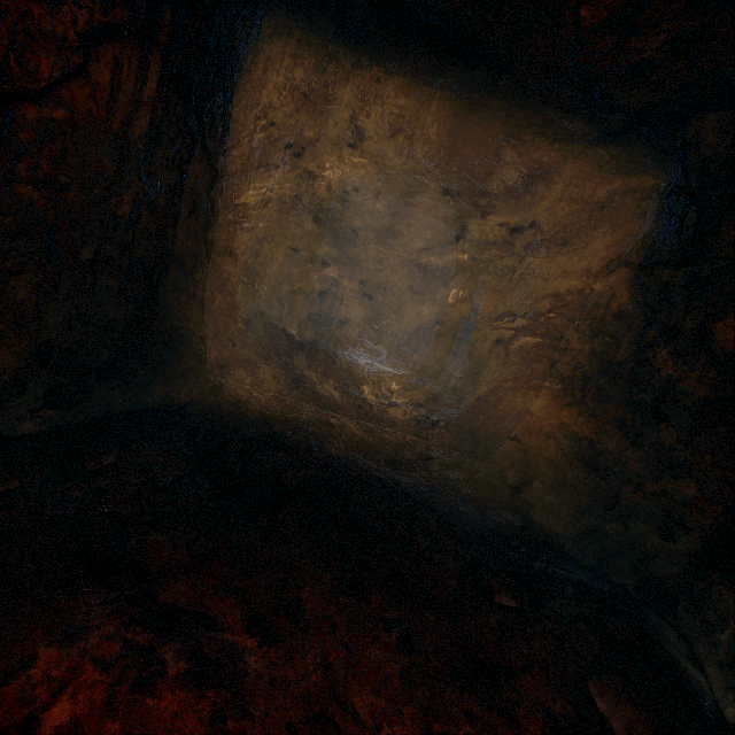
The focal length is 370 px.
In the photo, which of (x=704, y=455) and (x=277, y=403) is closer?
(x=704, y=455)

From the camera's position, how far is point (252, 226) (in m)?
6.35

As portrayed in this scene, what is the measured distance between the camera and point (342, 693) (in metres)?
2.04

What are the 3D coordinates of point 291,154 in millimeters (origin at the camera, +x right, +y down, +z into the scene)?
(-1462, -4078, 7035)

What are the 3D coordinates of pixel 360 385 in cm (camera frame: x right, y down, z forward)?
(-15, 36, 745)

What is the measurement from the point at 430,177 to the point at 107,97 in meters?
6.56

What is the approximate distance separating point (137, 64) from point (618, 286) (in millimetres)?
5169

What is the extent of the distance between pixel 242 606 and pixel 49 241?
9.75 ft

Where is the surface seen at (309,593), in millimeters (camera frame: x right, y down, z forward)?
(-415, 1614, 2629)

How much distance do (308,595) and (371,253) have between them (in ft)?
43.2

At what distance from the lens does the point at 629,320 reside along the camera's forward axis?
13.5 feet

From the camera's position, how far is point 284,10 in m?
4.09

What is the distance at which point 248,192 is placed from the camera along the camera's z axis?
5500 millimetres

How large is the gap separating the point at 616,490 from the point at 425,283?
1171 cm

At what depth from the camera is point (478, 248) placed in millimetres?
9219

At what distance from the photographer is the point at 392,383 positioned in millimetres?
8312

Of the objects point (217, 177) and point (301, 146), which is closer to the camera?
point (217, 177)

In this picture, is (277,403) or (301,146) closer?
(277,403)

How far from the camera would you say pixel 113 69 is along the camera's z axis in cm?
258

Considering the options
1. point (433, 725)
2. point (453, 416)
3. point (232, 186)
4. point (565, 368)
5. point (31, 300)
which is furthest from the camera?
point (453, 416)

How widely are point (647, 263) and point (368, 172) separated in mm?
6749

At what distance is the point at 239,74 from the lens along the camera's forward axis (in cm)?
435

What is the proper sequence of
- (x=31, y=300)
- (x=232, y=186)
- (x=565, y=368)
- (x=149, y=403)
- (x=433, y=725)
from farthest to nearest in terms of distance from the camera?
(x=232, y=186), (x=565, y=368), (x=149, y=403), (x=31, y=300), (x=433, y=725)
